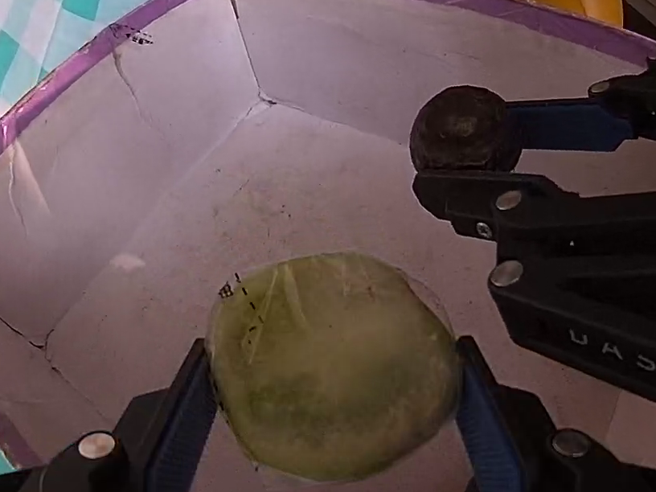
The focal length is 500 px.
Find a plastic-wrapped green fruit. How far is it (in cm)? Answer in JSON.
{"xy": [336, 371], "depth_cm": 10.3}
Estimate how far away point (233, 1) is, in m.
0.29
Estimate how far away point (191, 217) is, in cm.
30.2
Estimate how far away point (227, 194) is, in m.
0.31
